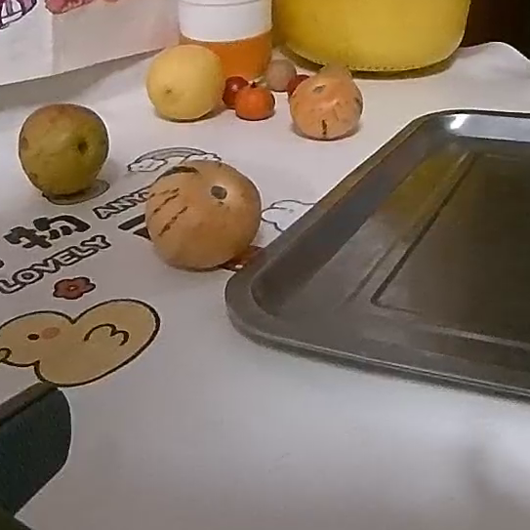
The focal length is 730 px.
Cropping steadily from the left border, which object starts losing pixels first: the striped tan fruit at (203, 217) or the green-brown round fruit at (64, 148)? The green-brown round fruit
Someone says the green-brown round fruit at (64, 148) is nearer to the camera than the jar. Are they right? Yes
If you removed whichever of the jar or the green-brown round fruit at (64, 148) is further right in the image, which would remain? The green-brown round fruit
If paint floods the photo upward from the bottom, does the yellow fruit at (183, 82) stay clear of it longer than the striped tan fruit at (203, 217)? Yes
